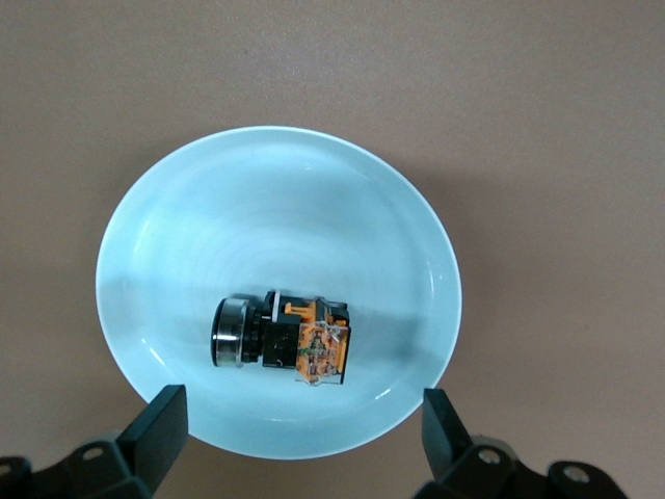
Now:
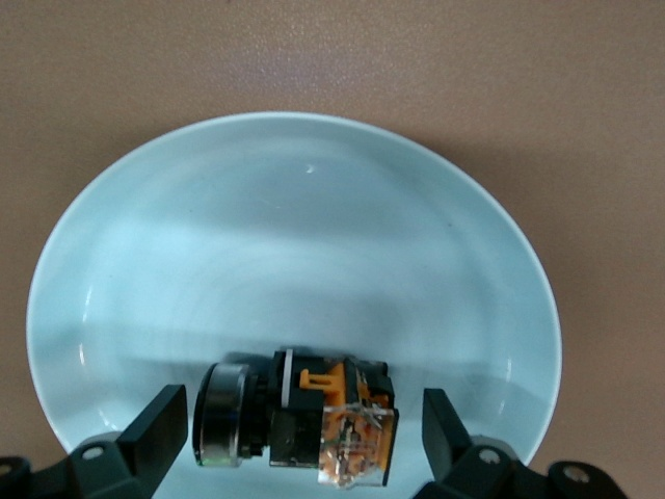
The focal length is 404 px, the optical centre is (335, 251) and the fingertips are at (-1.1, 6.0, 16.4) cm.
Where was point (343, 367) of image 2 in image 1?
[315, 304]
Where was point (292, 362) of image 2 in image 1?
[280, 297]
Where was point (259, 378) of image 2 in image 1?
[256, 309]
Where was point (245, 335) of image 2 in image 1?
[247, 280]
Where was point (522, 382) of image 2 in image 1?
[437, 316]
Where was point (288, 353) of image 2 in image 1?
[277, 292]
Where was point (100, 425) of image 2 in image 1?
[141, 346]
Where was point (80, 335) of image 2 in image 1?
[130, 277]
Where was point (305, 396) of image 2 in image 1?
[288, 317]
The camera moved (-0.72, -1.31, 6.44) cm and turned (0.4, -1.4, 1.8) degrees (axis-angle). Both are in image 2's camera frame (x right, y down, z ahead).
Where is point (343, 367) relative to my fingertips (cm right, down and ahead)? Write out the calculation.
Match in image 1: (315, 304)
Lens distortion: small
With the camera's turn undone = (315, 304) rotated by (-0.4, 1.4, -1.8) degrees = (327, 307)
Shift in y = 307 - 367 = -60 px
Pixels from centre = 307 - 251 = 56 px
Depth = (focal length * move down - pixels from centre * move ahead) / shift = (404 * (-1.31) - 56 * 6.44) / (-60) = (-529.24 - 360.64) / (-60) = -889.88 / (-60) = 14.8 cm
Right of the camera = (x - centre x) * depth / focal length = (343 - 335) * 14.8 / 404 = 0.3 cm
Down from the camera = (y - centre y) * depth / focal length = (367 - 251) * 14.8 / 404 = 4.2 cm
From the fingertips = (right, down, depth) - fingertips = (0.3, 4.2, 14.8) - (-1.1, 6.0, 16.4) = (1.4, -1.8, -1.6) cm
Between the fingers? no
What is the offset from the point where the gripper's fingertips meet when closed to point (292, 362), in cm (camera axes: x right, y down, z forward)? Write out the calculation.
Match in image 1: (280, 297)
Lens distortion: small
With the camera's turn undone = (280, 297) rotated by (-0.4, 1.4, -1.8) degrees = (291, 301)
Shift in y = 301 - 362 = -61 px
Pixels from centre = 301 - 251 = 50 px
Depth = (focal length * move down - pixels from centre * move ahead) / shift = (404 * (-1.31) - 50 * 6.44) / (-61) = (-529.24 - 322) / (-61) = -851.24 / (-61) = 14.0 cm
Right of the camera = (x - centre x) * depth / focal length = (292 - 335) * 14.0 / 404 = -1.5 cm
Down from the camera = (y - centre y) * depth / focal length = (362 - 251) * 14.0 / 404 = 3.8 cm
From the fingertips = (right, down, depth) - fingertips = (-1.5, 3.8, 14.0) - (-1.1, 6.0, 16.4) = (-0.4, -2.2, -2.4) cm
Between the fingers? no
